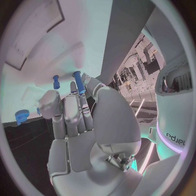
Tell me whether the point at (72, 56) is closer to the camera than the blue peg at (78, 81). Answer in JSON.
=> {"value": true}
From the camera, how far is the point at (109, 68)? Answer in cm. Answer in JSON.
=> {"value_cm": 23.8}
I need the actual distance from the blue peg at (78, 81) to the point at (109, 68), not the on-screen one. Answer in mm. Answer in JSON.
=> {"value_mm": 175}
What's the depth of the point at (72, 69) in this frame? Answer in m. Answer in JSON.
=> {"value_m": 0.111}
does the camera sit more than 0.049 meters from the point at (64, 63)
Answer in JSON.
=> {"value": true}
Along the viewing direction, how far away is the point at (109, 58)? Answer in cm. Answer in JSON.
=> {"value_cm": 16.2}
